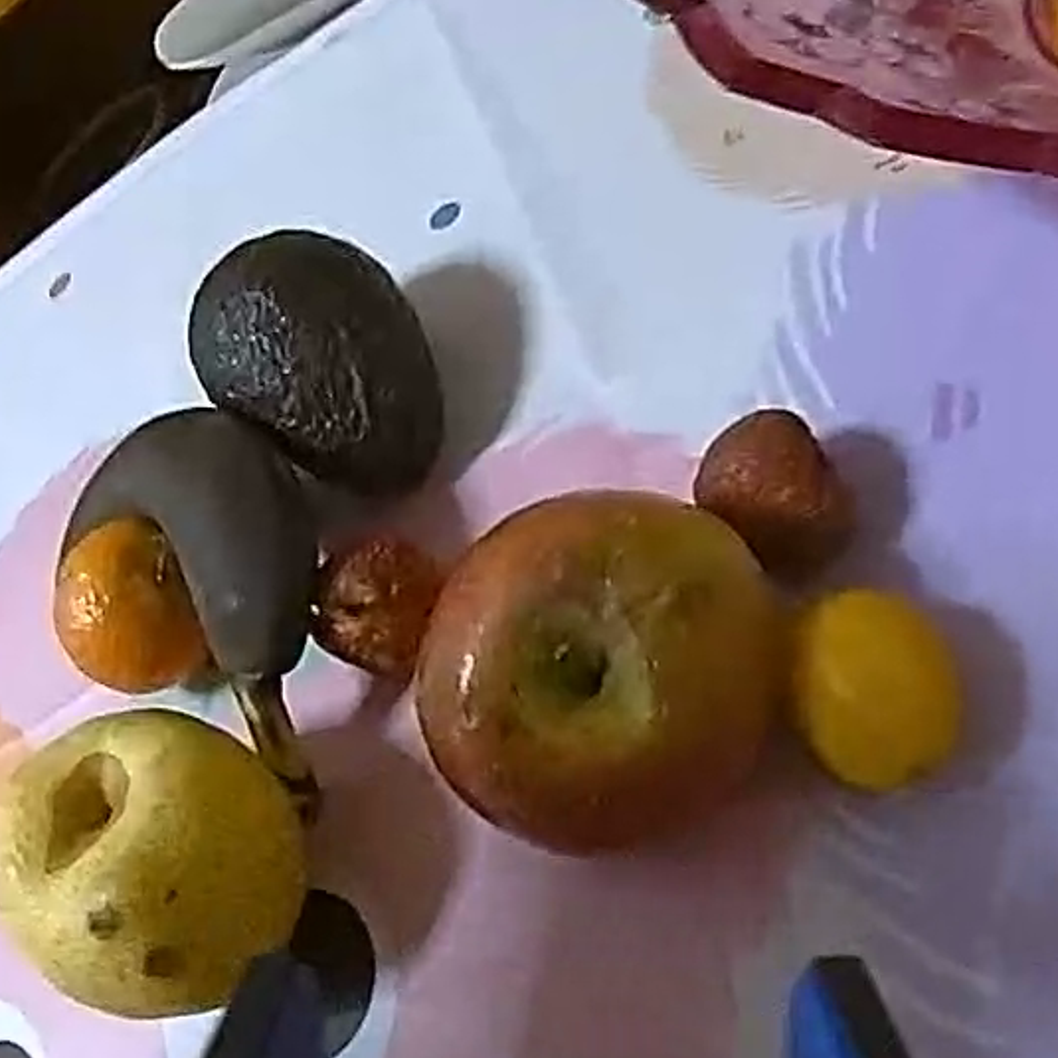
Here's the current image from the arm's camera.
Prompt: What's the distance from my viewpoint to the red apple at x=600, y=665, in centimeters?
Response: 20.1 cm

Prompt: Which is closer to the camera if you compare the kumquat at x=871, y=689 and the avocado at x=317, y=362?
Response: the kumquat

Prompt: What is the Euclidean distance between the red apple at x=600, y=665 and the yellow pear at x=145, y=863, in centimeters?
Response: 9.8 cm

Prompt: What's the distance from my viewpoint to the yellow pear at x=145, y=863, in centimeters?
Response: 22.5 cm

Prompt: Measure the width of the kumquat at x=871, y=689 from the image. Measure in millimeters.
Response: 31 mm

